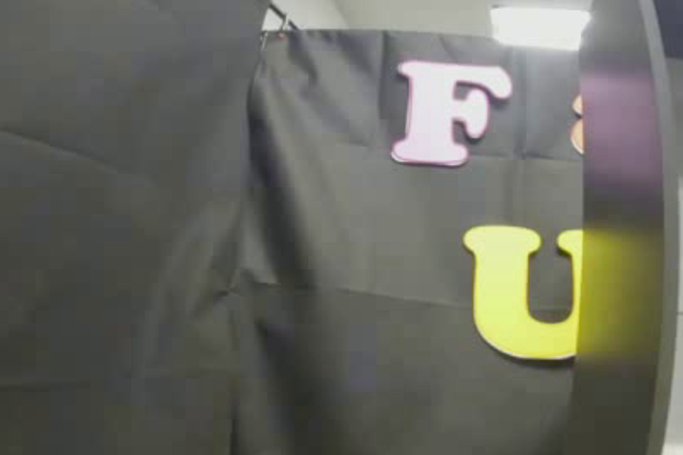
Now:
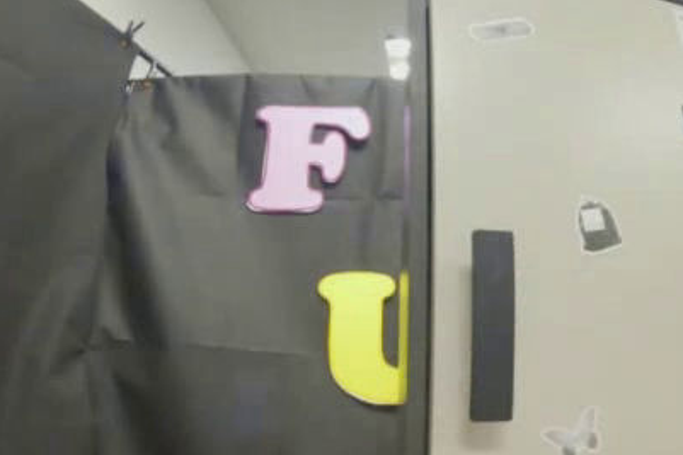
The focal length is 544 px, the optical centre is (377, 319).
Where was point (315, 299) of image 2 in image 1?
[461, 250]
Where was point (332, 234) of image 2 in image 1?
[477, 188]
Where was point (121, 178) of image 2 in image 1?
[264, 122]
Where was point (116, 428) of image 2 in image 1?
[252, 373]
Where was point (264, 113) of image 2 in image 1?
[406, 68]
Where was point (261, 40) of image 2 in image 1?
[368, 4]
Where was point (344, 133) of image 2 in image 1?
[487, 92]
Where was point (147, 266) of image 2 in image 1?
[292, 211]
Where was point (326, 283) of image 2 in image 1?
[471, 236]
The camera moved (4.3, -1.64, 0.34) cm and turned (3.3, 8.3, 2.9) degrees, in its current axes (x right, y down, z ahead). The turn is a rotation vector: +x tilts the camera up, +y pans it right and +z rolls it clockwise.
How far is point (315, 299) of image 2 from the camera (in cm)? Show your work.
In image 1: (461, 250)
Lens distortion: too large to triangulate
Depth by eye ≈ 35.4 cm
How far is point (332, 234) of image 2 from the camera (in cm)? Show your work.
In image 1: (477, 188)
Lens distortion: too large to triangulate
Depth by eye ≈ 37.0 cm
